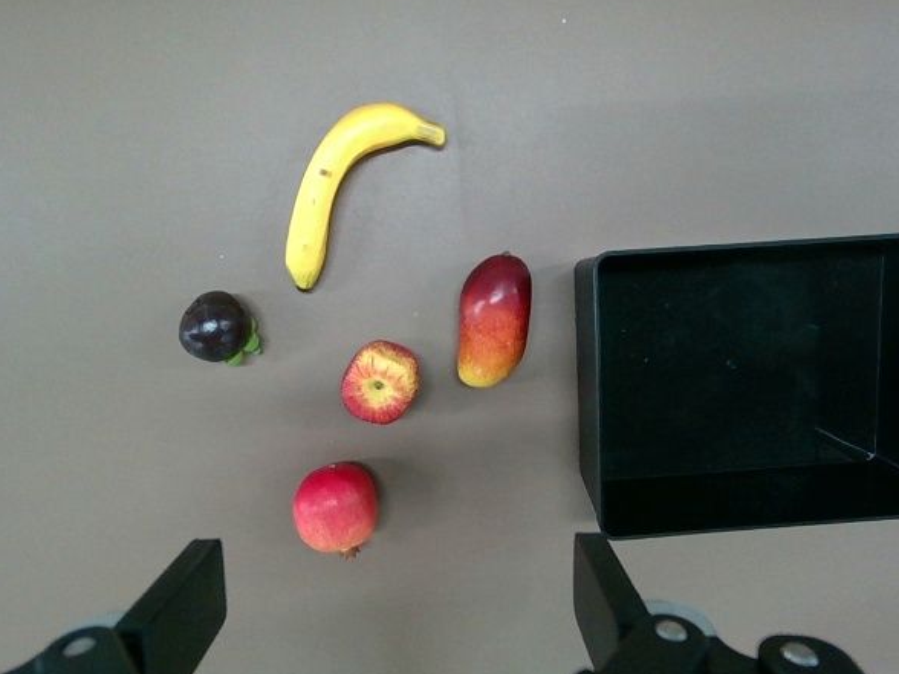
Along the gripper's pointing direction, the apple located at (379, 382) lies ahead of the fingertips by 34.5 cm.
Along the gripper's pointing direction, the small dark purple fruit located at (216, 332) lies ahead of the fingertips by 34.8 cm.
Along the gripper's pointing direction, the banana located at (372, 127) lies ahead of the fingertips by 35.7 cm.
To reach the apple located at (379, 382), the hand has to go left.
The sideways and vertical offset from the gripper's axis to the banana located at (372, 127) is 4.8 cm to the left and 19.9 cm up.
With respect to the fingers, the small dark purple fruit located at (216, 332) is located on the left.
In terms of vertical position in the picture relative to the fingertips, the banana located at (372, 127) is further up.
